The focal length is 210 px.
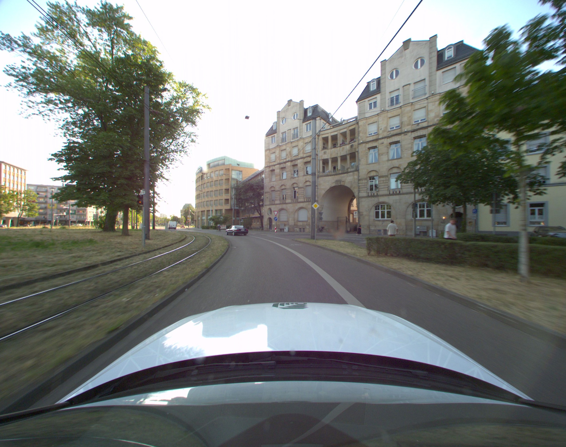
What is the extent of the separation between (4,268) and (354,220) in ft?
179

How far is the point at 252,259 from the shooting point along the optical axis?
9.30 meters

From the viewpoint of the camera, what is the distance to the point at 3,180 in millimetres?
73252

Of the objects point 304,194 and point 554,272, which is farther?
point 304,194

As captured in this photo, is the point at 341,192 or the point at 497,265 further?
the point at 341,192

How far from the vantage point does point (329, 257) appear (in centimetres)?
940

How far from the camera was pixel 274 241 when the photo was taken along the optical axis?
1924 centimetres

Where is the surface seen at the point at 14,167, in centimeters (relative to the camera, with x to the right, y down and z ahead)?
(-10009, -1984, 7776)

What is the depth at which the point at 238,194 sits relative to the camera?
47.1 metres

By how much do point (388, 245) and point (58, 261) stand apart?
11.9 metres

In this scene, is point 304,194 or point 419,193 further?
point 304,194

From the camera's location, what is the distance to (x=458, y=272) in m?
5.57

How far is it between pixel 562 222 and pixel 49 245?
3793 cm

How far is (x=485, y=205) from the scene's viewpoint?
2287cm

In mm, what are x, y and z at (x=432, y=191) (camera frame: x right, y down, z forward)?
(8074, -1684, 11740)

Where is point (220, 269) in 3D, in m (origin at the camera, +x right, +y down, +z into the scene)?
(-2.31, 1.62, 7.30)

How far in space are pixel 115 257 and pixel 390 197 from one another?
29.7 m

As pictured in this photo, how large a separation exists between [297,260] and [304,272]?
219 centimetres

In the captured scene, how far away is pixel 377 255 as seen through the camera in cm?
884

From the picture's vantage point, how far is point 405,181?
1358 cm

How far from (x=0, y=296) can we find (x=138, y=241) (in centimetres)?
1066

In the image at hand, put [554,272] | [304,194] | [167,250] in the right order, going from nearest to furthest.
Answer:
[554,272] < [167,250] < [304,194]

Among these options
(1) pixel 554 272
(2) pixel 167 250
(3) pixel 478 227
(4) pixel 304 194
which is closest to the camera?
(1) pixel 554 272
